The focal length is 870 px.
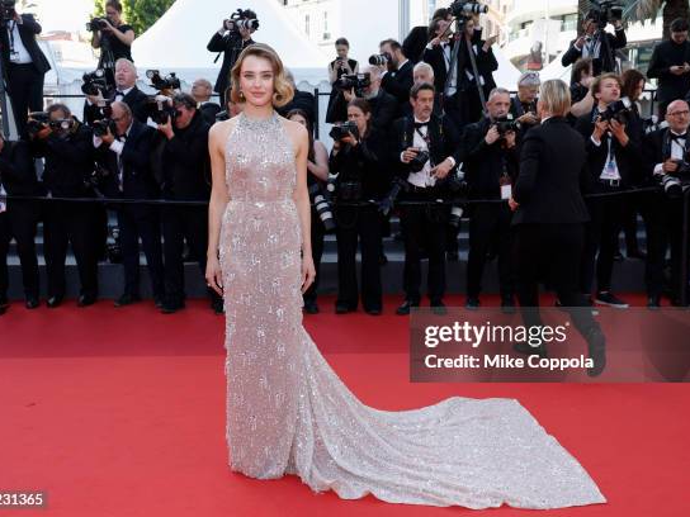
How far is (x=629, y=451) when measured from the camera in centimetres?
391

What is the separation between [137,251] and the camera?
7.42 metres

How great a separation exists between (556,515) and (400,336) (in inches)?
122

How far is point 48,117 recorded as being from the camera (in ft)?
23.5

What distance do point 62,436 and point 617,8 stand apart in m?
6.32

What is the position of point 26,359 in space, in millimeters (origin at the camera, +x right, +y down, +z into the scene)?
(-2103, 665, 5718)

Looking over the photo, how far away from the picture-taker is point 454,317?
6.84 meters

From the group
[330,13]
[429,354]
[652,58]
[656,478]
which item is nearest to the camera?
[656,478]

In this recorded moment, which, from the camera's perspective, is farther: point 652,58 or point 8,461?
point 652,58

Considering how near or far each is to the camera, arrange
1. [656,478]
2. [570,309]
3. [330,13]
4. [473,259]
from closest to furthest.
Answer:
[656,478] → [570,309] → [473,259] → [330,13]

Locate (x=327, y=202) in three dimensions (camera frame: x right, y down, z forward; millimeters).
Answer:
(-137, -450, 6937)

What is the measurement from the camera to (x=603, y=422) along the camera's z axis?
14.3 ft

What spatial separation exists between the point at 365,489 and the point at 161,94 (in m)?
4.75

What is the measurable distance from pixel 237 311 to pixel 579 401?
210 centimetres

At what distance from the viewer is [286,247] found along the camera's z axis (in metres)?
3.67

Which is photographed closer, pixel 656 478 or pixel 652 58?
pixel 656 478

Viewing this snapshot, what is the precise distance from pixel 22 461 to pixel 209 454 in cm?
81

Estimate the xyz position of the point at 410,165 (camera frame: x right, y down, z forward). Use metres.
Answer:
(0.50, -0.71, 6.63)

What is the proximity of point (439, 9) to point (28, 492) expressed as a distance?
6.07 m

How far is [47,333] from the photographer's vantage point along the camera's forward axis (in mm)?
6452

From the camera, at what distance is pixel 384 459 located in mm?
3677

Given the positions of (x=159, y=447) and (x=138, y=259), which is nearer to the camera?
(x=159, y=447)

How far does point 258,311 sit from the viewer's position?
3656 mm
